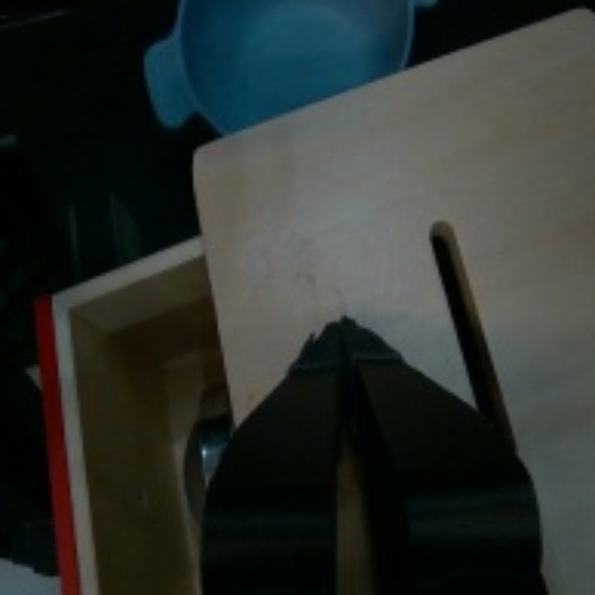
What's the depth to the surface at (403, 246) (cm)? roughly 14.3 cm
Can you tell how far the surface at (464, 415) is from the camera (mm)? roughly 90 mm
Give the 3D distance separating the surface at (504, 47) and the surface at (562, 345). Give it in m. roughly 0.073 m
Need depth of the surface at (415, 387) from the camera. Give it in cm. roughly 10.1 cm
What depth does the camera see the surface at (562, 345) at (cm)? roughly 13.5 cm
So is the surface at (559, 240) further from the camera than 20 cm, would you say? no
